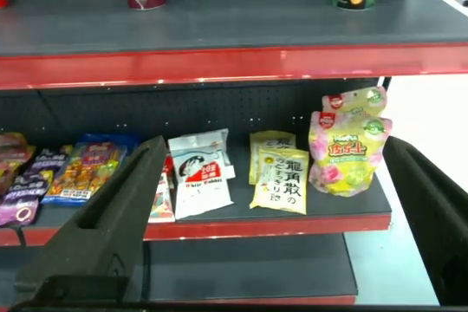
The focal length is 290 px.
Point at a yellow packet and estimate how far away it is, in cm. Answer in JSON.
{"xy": [280, 191], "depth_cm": 70.0}
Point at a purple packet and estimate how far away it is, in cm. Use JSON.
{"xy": [14, 211], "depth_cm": 67.9}
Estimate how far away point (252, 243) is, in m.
1.075
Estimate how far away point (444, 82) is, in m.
2.113
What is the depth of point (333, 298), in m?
0.960
